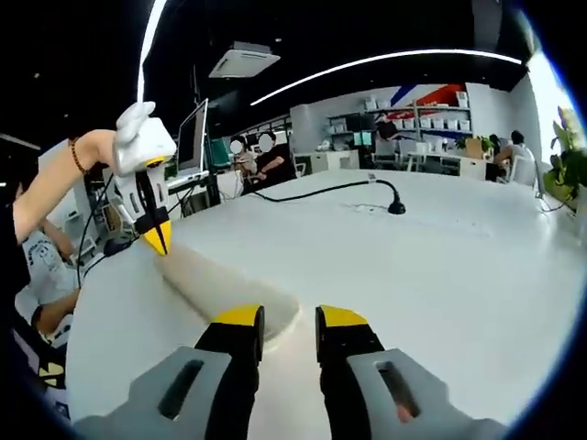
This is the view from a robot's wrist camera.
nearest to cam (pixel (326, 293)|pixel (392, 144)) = pixel (326, 293)
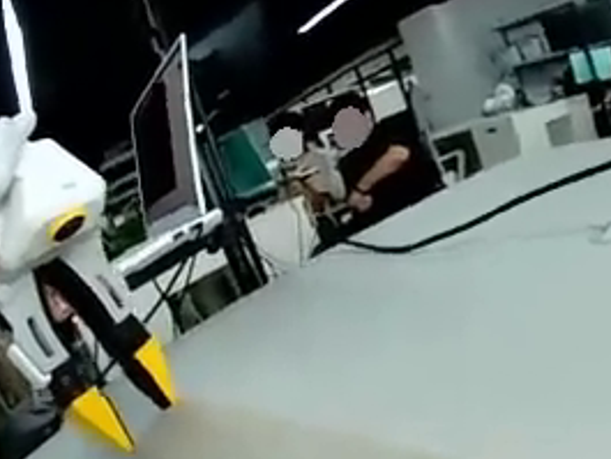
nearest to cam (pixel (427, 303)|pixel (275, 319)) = pixel (427, 303)
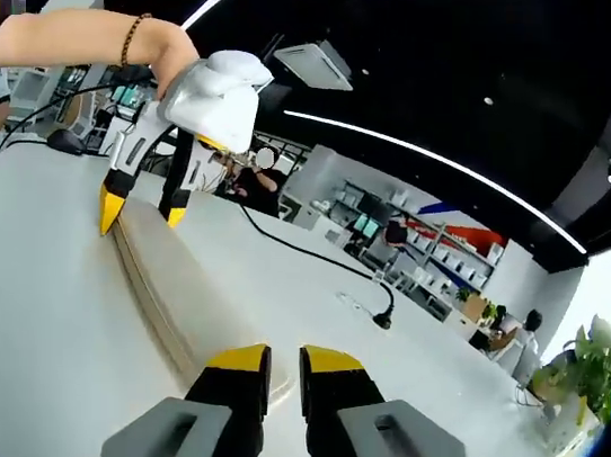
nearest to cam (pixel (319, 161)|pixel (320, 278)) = pixel (320, 278)
